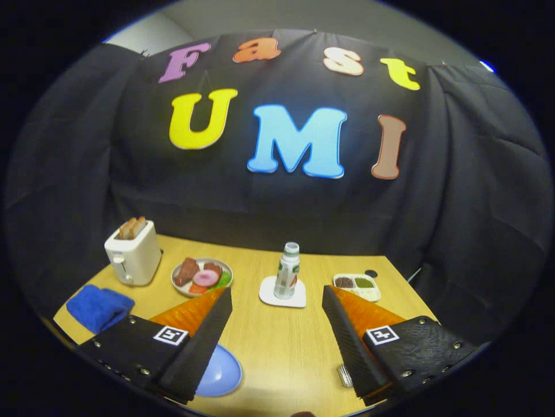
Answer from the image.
**Would the spot at (224, 176) be farther from the viewpoint than the bottle at pixel (287, 271)? Reply YES or NO.**
YES

**Would the white toaster at pixel (133, 258) be farther from the viewpoint than the two-compartment white tray at pixel (357, 286)? Reply YES or NO.**
NO

**Would the wooden table at pixel (282, 347) be farther from the viewpoint than the white coaster at pixel (281, 299)? Reply YES or NO.**
NO

**Would the spot at (399, 277) be farther from the viewpoint than the spot at (126, 253)? Reply YES or NO.**
YES

**Would the spot at (206, 267) be farther from the viewpoint than the spot at (308, 180)? Reply YES or NO.**
NO

**What is the depth value of the spot at (351, 87)? (Unit: centimetres)**
Around 49.9 centimeters.

**Taking depth into account, what's the distance between the white toaster at pixel (133, 258) and the two-compartment white tray at pixel (357, 286)? (Unit: centimetres)**
Straight line: 68.3 centimeters.

